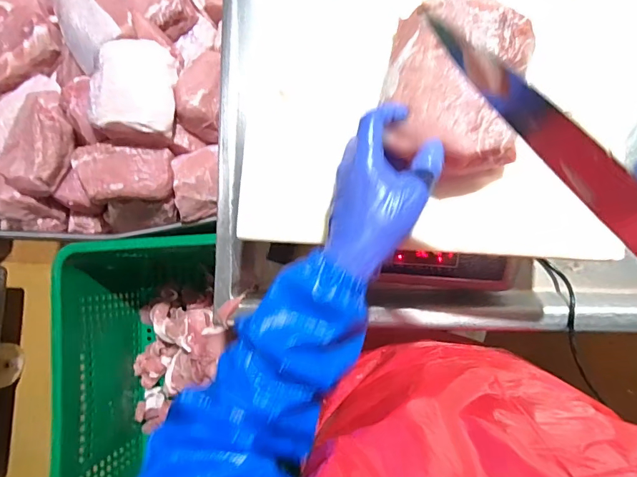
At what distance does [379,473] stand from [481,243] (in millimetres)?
258

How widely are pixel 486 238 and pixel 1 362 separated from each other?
1543 mm

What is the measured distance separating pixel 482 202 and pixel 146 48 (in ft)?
1.81

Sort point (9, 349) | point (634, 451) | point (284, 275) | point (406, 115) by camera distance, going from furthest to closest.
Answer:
point (9, 349), point (406, 115), point (284, 275), point (634, 451)

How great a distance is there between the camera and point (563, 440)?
0.765ft

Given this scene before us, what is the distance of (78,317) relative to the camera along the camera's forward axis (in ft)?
2.31

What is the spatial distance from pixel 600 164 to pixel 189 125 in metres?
0.59

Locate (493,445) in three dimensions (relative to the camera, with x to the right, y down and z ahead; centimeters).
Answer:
(9.8, 11.5, 23.0)

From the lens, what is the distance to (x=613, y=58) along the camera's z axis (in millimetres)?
542

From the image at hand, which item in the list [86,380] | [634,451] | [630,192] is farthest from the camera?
[86,380]

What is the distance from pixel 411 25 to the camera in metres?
0.39

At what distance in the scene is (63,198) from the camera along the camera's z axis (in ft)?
2.33

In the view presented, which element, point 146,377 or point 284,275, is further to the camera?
point 146,377

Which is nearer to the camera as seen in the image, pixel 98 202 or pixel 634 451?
pixel 634 451

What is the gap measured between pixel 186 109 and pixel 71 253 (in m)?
0.30

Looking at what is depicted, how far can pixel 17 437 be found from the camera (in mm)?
1441

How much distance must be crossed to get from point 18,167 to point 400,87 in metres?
0.65

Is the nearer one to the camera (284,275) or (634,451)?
(634,451)

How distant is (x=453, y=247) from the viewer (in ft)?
1.31

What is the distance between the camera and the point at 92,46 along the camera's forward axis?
657mm

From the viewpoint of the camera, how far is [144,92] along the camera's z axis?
633 mm

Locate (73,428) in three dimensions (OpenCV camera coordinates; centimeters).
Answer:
(-40.2, 31.3, 67.9)

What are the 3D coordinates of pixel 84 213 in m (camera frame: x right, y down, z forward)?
(-0.419, -0.044, 0.739)
